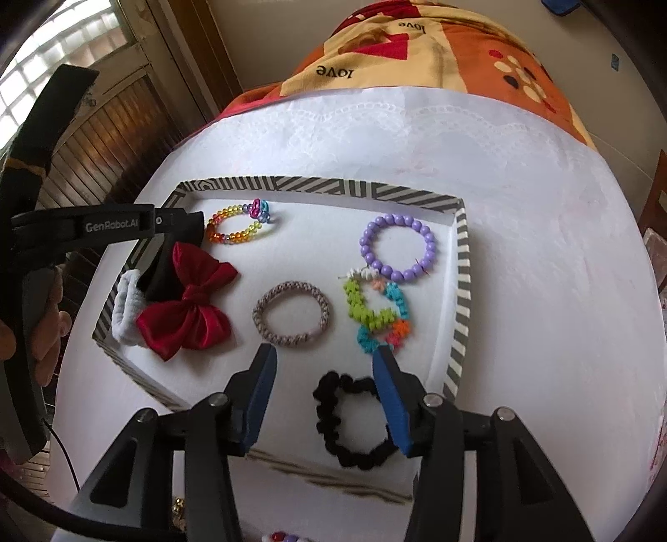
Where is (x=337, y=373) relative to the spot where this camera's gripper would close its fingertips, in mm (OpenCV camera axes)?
(10, 27, 46)

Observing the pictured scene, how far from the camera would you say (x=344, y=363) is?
0.178 metres

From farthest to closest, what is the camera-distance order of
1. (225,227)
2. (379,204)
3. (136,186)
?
(136,186) > (225,227) > (379,204)

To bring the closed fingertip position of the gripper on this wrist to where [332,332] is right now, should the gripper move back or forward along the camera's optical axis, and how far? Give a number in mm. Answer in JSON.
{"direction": "forward", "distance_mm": 62}

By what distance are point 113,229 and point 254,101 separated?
337 millimetres

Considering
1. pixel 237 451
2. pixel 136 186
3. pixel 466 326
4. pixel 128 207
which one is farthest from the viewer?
pixel 136 186

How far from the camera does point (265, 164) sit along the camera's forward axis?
28.0 cm

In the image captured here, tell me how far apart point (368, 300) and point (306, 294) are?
1.99 inches

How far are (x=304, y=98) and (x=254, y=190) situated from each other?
15.9cm

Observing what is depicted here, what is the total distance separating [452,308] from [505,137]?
8.83 inches

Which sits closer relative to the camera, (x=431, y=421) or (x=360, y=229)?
(x=431, y=421)

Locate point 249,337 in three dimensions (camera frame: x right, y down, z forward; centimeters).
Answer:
(-5.9, 4.3, 20.1)

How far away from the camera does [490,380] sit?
0.492 feet

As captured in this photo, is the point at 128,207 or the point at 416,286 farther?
the point at 416,286

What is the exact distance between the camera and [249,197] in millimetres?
275

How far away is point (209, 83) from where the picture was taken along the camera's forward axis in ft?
1.542

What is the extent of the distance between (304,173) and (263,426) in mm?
248

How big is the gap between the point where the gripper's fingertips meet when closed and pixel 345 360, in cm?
5.6

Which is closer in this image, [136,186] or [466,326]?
[466,326]

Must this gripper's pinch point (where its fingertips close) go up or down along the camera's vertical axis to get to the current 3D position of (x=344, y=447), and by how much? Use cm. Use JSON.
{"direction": "down", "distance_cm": 6.9}

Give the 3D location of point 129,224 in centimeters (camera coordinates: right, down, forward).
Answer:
(-9.4, -3.0, 9.6)

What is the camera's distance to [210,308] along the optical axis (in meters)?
0.208

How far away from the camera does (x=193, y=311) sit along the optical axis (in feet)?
0.665

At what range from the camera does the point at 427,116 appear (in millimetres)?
226

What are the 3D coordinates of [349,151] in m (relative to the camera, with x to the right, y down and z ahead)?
(0.030, -0.145, 0.250)

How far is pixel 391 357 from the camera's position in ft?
0.352
